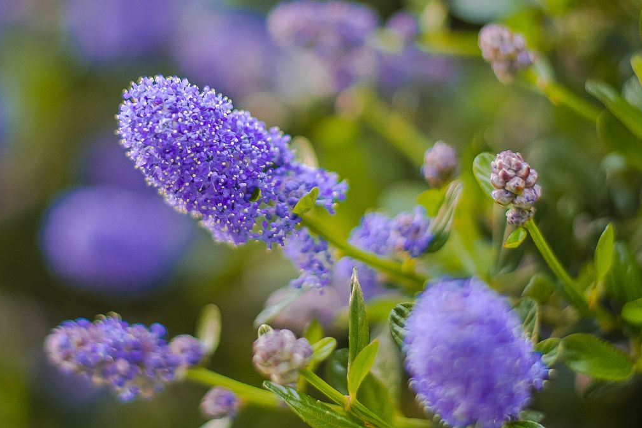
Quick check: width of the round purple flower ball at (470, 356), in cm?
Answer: 2.8cm
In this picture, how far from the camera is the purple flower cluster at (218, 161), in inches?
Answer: 9.5in
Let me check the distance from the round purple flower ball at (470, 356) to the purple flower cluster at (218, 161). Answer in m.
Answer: 0.062m
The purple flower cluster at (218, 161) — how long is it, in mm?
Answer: 45mm
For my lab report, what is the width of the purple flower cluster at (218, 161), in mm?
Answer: 22mm
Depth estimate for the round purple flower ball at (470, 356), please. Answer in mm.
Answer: 219mm
